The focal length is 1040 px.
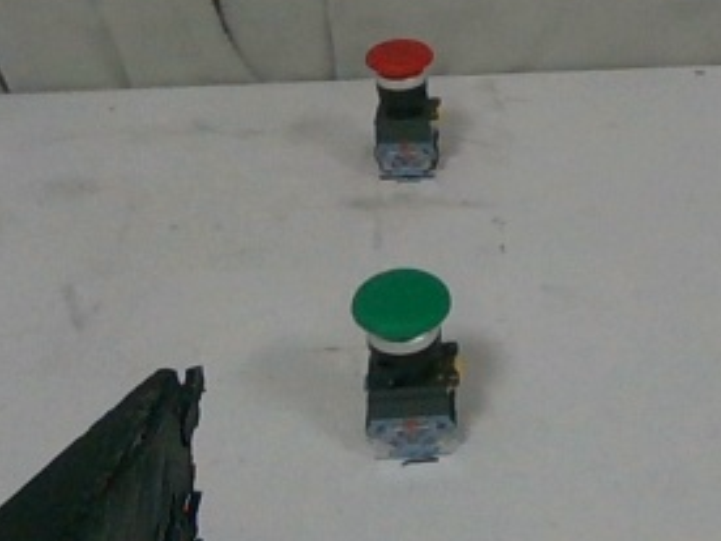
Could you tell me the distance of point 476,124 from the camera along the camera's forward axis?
25.65 inches

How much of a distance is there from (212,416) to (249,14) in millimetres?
305

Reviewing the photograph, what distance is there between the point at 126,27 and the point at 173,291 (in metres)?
0.23

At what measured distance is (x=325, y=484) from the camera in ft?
1.44

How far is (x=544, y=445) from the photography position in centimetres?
43.9

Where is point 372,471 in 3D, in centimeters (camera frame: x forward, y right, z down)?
(44.0, 0.6, 8.1)

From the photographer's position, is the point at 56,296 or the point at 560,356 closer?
the point at 560,356

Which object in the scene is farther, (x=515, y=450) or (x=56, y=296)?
(x=56, y=296)

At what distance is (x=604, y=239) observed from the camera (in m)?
0.55

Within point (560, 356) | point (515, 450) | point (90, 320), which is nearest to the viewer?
point (515, 450)

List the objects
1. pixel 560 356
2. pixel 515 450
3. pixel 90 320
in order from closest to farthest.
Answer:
pixel 515 450
pixel 560 356
pixel 90 320

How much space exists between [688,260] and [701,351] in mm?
70

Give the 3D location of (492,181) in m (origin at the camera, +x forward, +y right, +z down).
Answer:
(0.599, 0.077, -0.052)

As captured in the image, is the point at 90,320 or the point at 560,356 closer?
the point at 560,356

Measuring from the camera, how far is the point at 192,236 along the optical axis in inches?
23.16

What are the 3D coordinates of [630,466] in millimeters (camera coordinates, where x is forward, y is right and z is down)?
(425, 110, 79)

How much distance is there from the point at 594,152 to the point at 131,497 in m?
0.55

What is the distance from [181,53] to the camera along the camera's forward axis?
706 mm

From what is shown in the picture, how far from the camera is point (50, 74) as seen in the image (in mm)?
730

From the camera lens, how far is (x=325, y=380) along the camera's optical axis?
1.594ft

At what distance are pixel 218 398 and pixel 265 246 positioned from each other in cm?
11.1

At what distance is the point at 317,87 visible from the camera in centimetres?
71.0

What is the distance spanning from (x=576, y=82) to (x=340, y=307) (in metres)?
0.26
